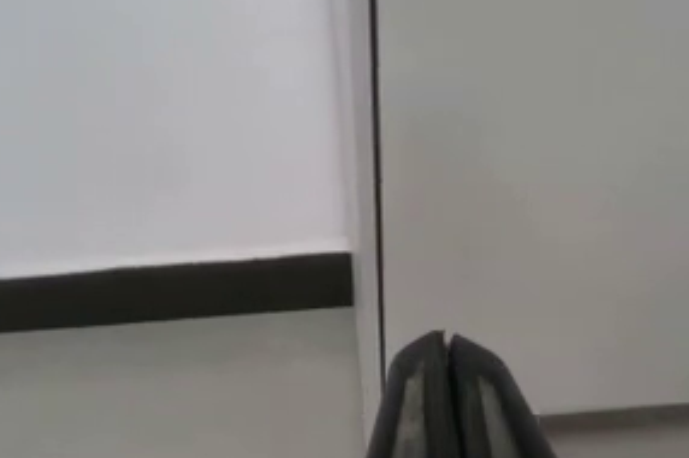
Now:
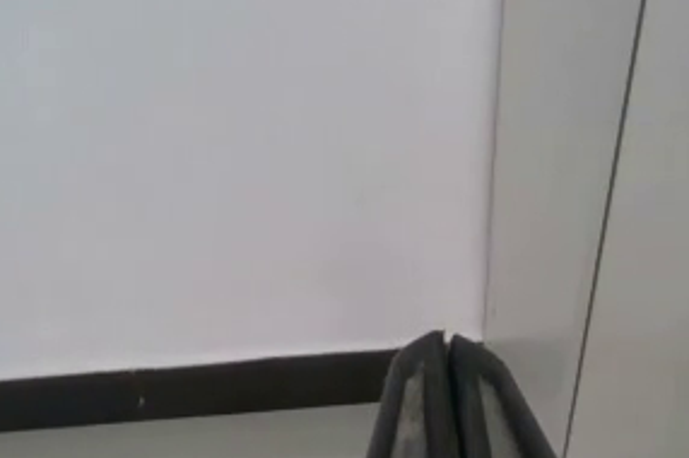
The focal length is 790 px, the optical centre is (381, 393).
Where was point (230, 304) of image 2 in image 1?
[56, 211]
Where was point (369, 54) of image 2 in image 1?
out of view
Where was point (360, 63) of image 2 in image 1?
out of view
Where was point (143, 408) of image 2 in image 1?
out of view
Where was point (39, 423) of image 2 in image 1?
out of view
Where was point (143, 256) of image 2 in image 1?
out of view
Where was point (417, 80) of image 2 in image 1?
out of view
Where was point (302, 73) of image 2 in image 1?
out of view
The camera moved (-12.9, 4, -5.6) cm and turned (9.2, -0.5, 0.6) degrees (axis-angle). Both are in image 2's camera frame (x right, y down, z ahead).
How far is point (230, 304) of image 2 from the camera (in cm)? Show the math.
In image 1: (56, 211)
Lens distortion: small
Corrected for the turn = (56, 211) rotated by (-9.2, 0.5, -0.6) degrees = (70, 345)
Disparity in x = 70 − 230 = -160 px
Pixels from centre = 70 − 381 = -311 px
Depth = (focal length × move right − pixels from centre × move ahead) / disparity = (790 × (-12.9) − (-311) × (-5.6)) / (-160) = (-10191 − 1741.6) / (-160) = -11932.6 / (-160) = 74.6 cm
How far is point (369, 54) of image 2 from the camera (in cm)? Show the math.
In image 1: out of view, so can't triangulate
Estimated depth ≈ 61.2 cm
